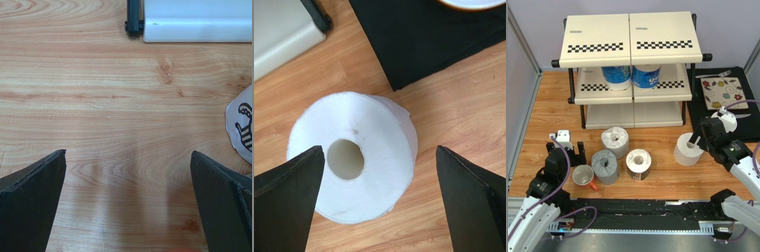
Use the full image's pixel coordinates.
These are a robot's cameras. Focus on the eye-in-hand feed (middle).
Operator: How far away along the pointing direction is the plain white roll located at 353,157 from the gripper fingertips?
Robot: 0.024 m
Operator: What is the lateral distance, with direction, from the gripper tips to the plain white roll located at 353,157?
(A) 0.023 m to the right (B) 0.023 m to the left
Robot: (B) 0.023 m to the left
